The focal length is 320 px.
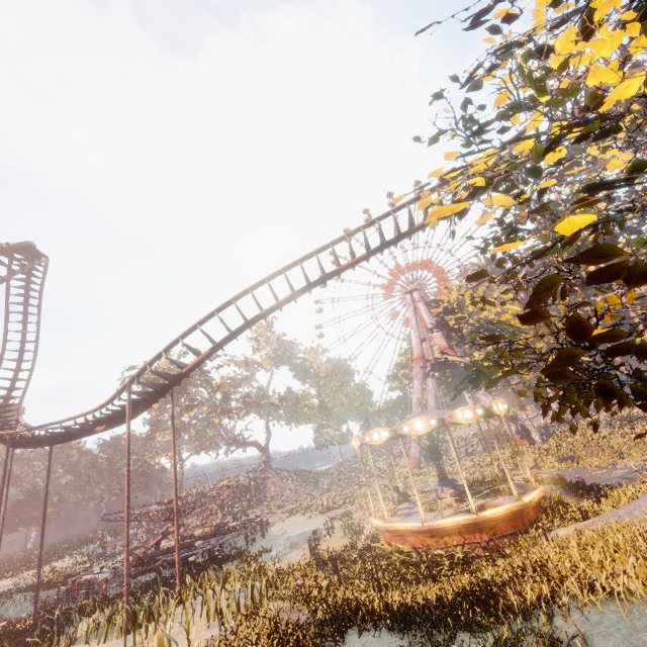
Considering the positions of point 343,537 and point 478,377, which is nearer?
point 478,377

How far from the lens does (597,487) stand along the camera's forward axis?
595 inches

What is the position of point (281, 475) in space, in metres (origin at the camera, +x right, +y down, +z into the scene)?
(-7.44, 26.98, 57.38)

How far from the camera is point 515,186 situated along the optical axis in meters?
3.45

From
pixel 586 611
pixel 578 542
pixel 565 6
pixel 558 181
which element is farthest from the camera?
pixel 558 181

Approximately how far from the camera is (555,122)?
3.28 m

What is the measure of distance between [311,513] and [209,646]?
2367 cm

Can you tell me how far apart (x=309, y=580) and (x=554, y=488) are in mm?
12251

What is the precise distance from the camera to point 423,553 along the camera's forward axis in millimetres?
12391

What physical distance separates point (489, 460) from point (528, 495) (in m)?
24.5

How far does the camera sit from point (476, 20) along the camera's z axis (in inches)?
101

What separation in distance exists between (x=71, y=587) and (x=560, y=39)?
3219 centimetres

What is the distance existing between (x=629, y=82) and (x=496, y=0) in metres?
1.53

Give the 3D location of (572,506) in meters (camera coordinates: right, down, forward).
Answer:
(10.06, 7.40, 13.05)

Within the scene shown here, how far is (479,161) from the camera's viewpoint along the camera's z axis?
10.1ft

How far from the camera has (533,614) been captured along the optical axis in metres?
5.77

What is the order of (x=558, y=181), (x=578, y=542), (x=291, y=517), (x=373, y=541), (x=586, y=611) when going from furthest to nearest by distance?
(x=558, y=181) > (x=291, y=517) > (x=373, y=541) > (x=578, y=542) > (x=586, y=611)

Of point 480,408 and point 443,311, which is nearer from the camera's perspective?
point 480,408

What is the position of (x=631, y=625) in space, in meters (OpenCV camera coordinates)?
(4.60, 4.51, 4.84)

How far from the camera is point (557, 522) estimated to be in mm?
11906

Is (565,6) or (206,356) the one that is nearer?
(565,6)

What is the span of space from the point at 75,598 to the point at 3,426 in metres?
13.2

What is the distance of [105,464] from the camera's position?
250ft
